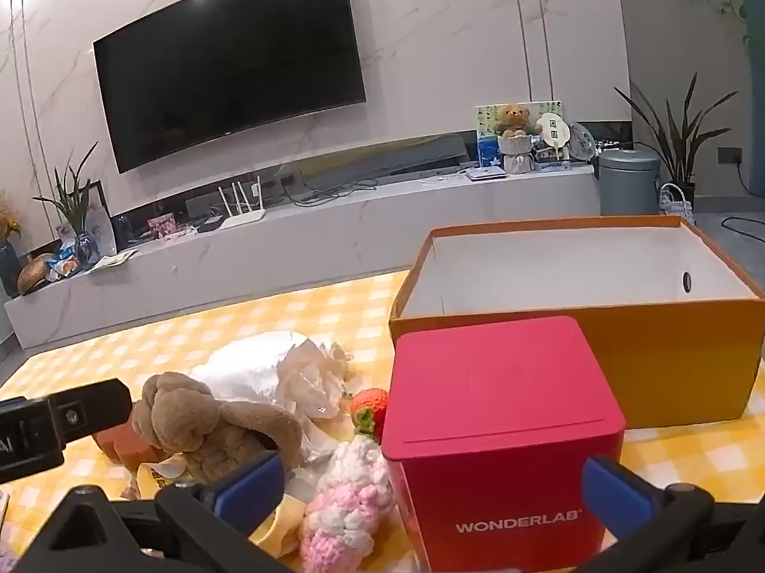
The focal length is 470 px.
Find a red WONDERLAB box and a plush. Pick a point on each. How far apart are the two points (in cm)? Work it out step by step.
Red WONDERLAB box: at (499, 437), depth ≈ 21.2 cm
Plush: at (213, 419), depth ≈ 28.8 cm
Gap in the image plane ≈ 18.1 cm
Depth gap = 28.8 − 21.2 = 7.6 cm
Distance = √(gap in the image plane² + depth gap²) = √(18.1² + 7.6²) = 19.6 cm
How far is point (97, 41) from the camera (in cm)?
132.3
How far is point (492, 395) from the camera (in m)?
0.240
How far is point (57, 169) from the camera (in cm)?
168.5
